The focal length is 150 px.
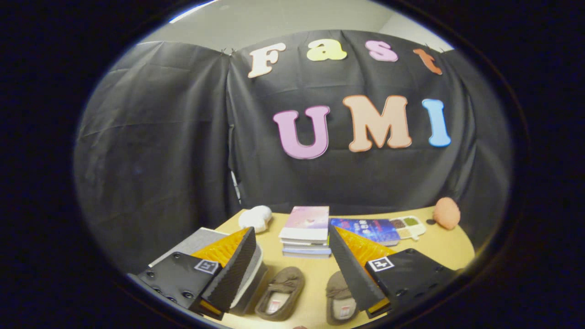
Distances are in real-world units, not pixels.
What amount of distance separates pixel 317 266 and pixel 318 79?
3.173ft

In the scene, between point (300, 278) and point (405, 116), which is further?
point (405, 116)

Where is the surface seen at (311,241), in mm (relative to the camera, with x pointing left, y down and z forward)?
(-43, 253, 418)

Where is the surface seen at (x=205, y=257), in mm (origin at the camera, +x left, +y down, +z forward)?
(64, 69, 73)

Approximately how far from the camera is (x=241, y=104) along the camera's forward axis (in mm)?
837

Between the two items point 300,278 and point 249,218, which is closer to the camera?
point 300,278

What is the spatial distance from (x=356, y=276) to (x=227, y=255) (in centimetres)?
8.7

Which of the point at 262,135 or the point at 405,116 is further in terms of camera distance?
the point at 262,135

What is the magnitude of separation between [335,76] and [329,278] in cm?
100.7

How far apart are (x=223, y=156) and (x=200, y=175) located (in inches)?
8.18

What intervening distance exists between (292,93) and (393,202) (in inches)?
36.19

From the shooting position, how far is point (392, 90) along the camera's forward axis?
1.869 ft

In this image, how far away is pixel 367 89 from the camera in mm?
616

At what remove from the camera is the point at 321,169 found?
31.66 inches

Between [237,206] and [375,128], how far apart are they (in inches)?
39.79

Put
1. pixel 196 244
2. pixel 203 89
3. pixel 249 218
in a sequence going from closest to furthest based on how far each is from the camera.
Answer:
pixel 196 244 < pixel 249 218 < pixel 203 89

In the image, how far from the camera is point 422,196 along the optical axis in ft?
2.123

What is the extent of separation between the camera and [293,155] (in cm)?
83.3

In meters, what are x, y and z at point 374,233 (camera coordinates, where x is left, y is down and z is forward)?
(-0.270, 0.253, 0.432)

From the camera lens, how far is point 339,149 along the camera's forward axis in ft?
2.449

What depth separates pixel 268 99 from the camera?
0.784 m

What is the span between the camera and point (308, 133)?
2.544 feet

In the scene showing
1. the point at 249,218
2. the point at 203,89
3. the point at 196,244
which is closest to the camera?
the point at 196,244
